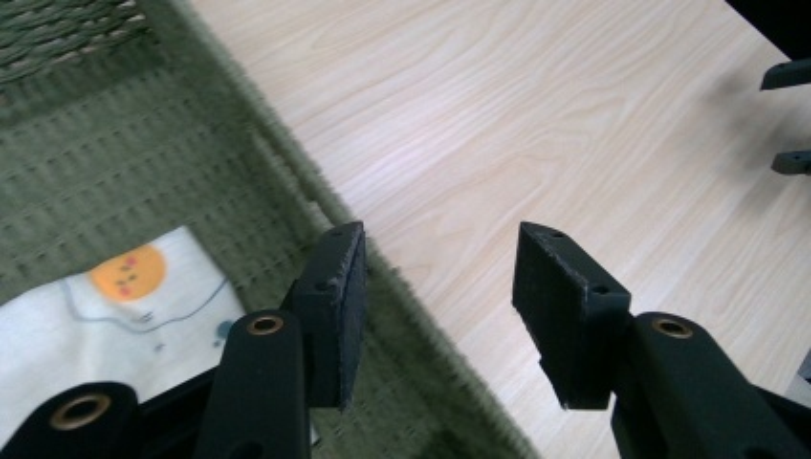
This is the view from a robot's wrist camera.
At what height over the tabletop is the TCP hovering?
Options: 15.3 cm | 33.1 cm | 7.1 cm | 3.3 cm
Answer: 15.3 cm
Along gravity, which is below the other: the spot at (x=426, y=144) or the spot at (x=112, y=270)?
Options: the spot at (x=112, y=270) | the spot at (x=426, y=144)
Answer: the spot at (x=426, y=144)
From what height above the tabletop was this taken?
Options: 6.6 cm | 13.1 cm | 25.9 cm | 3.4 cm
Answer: 25.9 cm
